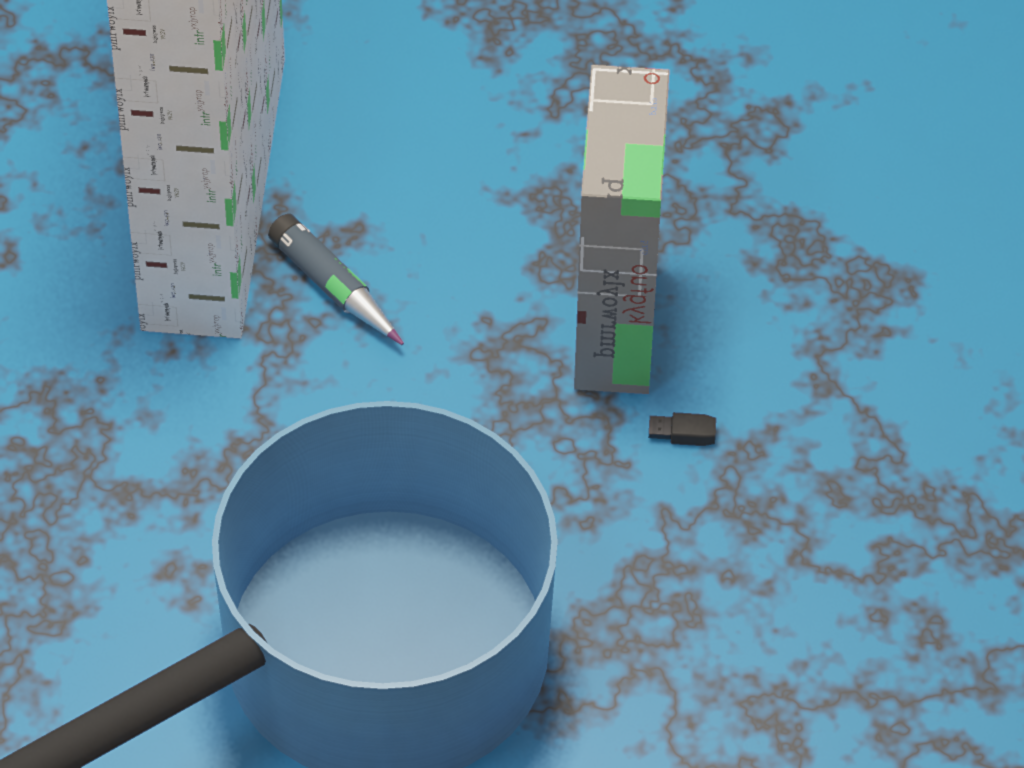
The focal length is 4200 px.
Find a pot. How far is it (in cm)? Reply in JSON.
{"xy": [363, 596], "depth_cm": 215.5}
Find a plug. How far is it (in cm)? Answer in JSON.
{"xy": [684, 428], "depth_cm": 221.1}
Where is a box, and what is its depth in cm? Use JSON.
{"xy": [620, 228], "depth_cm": 212.2}
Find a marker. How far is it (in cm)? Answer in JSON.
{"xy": [329, 273], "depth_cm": 226.0}
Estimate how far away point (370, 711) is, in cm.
203.5
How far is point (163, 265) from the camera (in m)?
2.208
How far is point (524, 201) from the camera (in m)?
2.313
